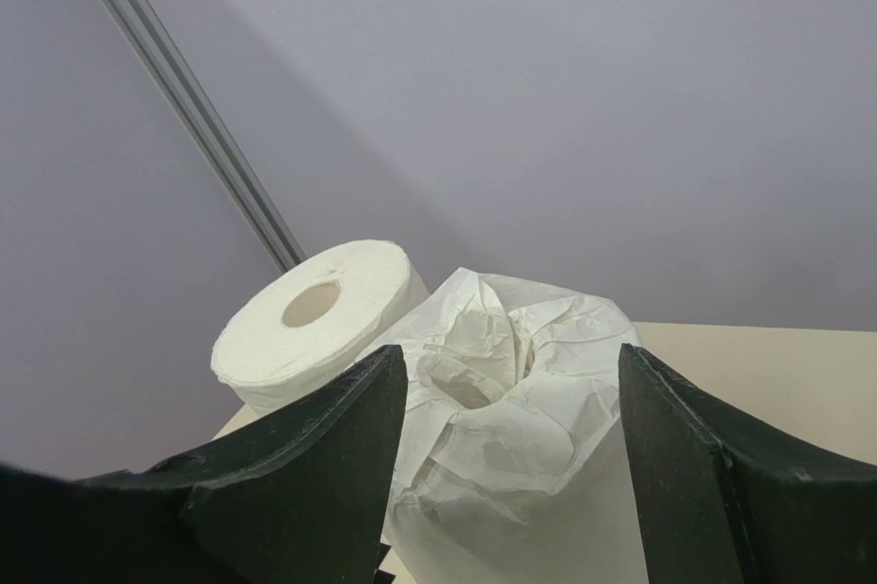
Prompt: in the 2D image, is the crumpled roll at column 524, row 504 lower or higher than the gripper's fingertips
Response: lower

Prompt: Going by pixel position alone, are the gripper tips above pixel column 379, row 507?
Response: yes

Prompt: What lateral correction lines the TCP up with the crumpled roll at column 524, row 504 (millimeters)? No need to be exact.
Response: right by 4

